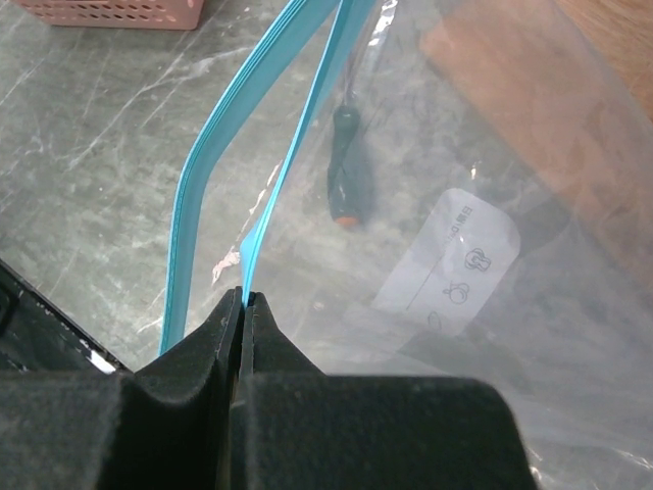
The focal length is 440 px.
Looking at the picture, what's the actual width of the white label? 2.3 in
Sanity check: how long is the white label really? 3.7 in
